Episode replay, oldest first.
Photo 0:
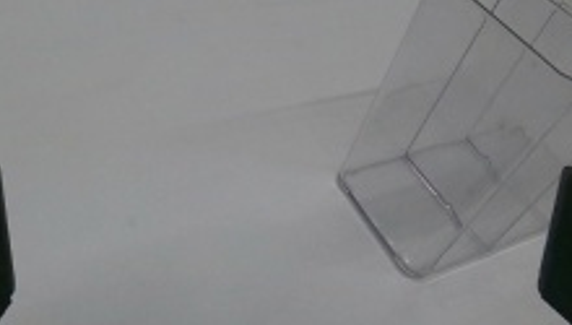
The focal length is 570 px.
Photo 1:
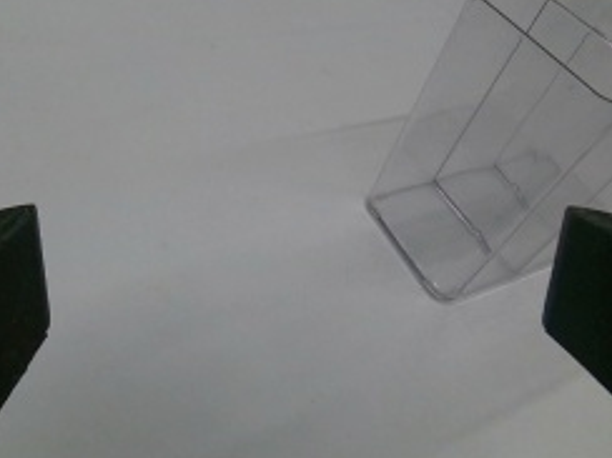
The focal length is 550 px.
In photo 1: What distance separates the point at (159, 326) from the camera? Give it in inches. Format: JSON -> {"answer_in": 7.2}
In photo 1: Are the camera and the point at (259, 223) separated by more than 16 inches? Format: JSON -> {"answer": false}
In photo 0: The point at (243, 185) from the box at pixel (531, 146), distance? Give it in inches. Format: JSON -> {"answer_in": 4.4}
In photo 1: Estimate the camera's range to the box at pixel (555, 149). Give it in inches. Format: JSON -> {"answer_in": 6.6}
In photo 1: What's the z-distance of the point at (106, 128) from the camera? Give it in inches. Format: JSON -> {"answer_in": 9.2}
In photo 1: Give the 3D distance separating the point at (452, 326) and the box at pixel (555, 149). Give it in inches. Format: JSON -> {"answer_in": 3.2}
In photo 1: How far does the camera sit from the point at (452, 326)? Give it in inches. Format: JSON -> {"answer_in": 8.6}
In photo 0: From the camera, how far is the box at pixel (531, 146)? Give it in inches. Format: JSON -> {"answer_in": 6.9}
